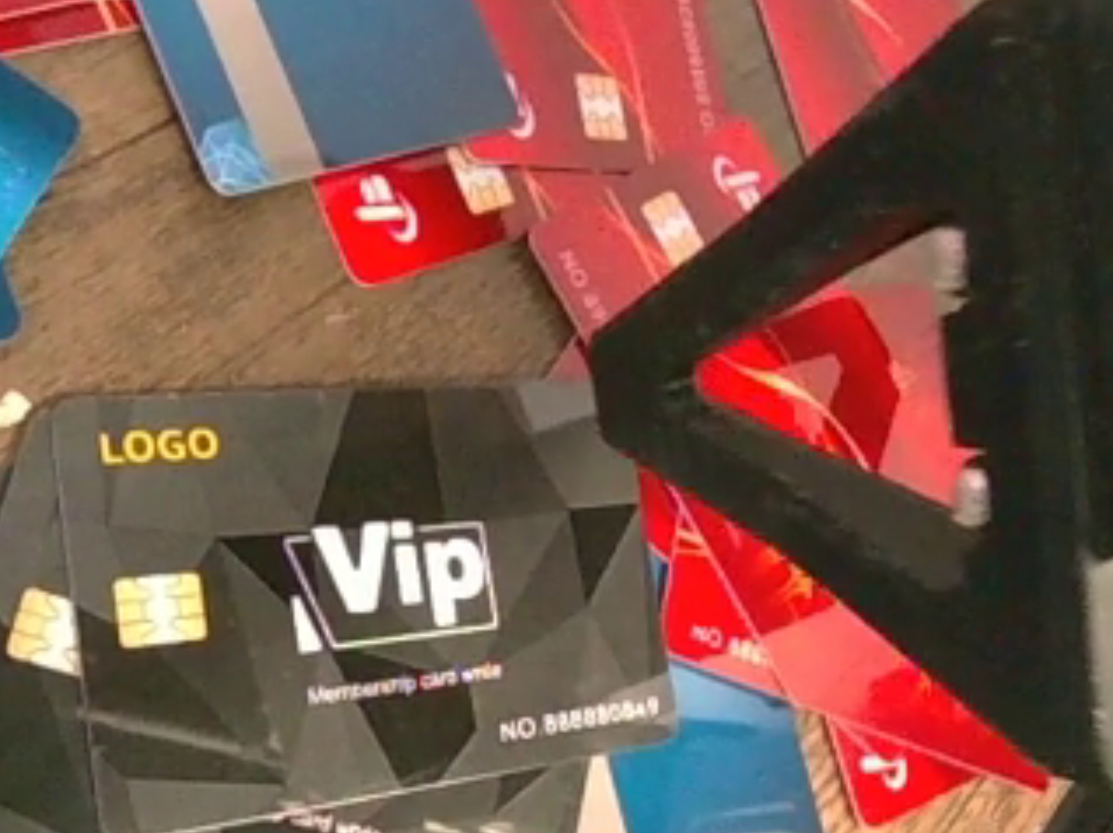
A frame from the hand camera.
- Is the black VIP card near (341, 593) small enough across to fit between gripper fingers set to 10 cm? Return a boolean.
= true
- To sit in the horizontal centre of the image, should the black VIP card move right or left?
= right
